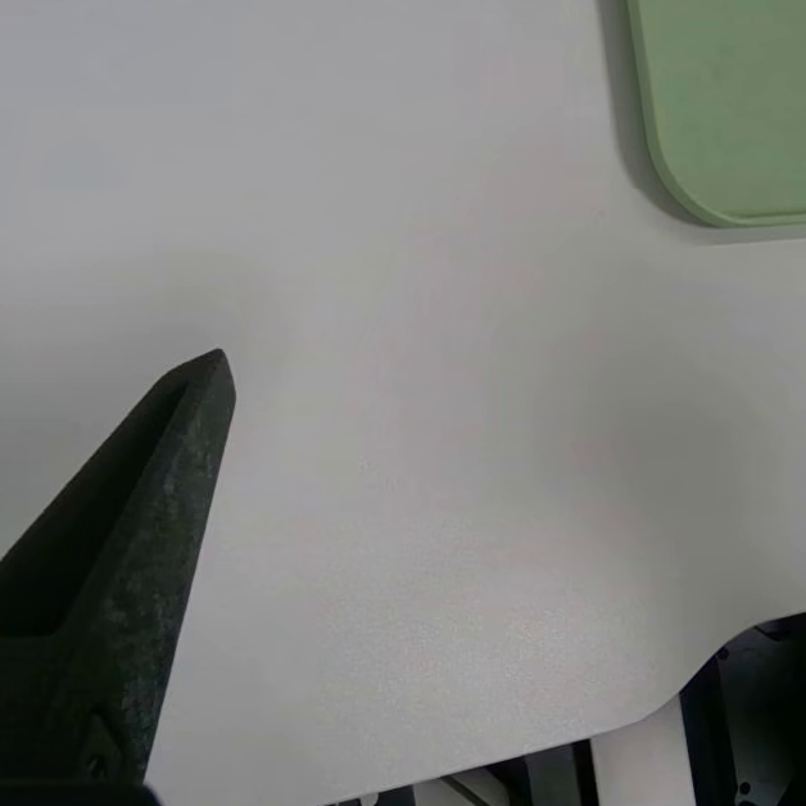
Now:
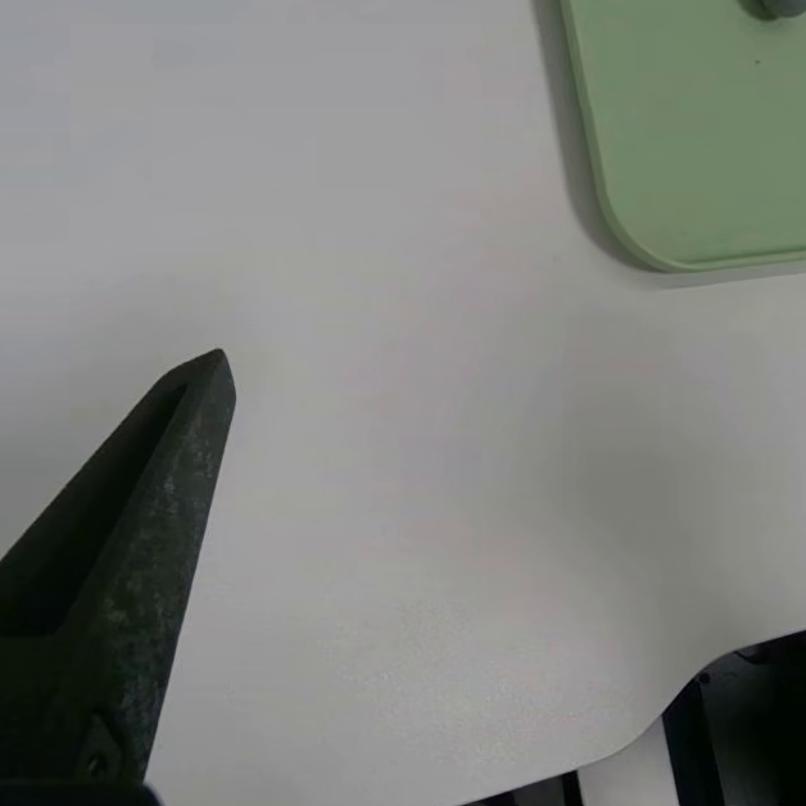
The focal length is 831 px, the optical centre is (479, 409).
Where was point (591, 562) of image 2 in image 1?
[621, 527]
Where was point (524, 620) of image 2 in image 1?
[549, 583]
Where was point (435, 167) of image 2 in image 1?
[476, 103]
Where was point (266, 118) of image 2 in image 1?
[300, 41]
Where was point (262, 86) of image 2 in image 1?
[297, 7]
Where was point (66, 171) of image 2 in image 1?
[86, 87]
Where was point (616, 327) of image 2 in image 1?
[658, 283]
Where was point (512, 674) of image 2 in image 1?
[535, 638]
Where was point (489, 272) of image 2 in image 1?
[528, 218]
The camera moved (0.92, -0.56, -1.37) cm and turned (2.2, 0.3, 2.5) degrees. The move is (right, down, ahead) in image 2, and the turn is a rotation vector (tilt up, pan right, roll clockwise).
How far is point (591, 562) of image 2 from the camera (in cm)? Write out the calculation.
In image 1: (621, 527)
Lens distortion: small
Without the rotation = (621, 527) rotated by (-2.2, -0.3, -2.5) degrees = (623, 553)
Shift in x = 623 - 591 = 32 px
Pixels from centre = 623 - 479 = 144 px
Depth = (focal length * move right - pixels from centre * move ahead) / shift = (831 * 0.92 - 144 * (-1.37)) / 32 = (764.52 - (-197.28)) / 32 = 961.8 / 32 = 30.1 cm
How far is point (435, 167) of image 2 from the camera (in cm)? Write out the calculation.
In image 1: (476, 103)
Lens distortion: small
Without the rotation = (476, 103) rotated by (-2.2, -0.3, -2.5) degrees = (459, 139)
Shift in y = 139 - 167 = -28 px
Pixels from centre = 139 - 409 = -270 px
Depth = (focal length * move down - pixels from centre * move ahead) / shift = (831 * (-0.56) - (-270) * (-1.37)) / (-28) = (-465.36 - 369.9) / (-28) = -835.26 / (-28) = 29.8 cm
